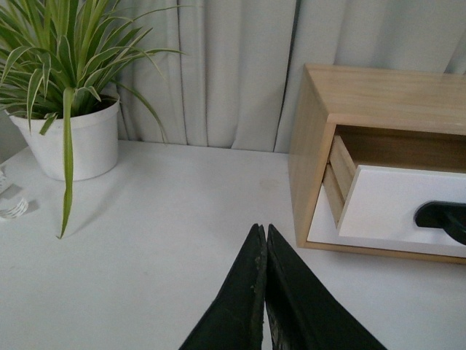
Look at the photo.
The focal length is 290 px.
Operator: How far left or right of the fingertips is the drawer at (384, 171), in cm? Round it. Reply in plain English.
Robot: 12 centimetres to the right, approximately.
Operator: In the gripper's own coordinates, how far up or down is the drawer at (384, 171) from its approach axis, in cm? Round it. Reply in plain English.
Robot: Move 4 centimetres down.
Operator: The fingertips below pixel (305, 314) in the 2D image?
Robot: No.
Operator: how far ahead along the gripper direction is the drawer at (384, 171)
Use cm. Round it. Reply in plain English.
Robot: Close to 13 centimetres.
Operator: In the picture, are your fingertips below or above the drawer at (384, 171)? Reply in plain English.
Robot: The fingertips appear below the drawer at (384, 171) in the picture.
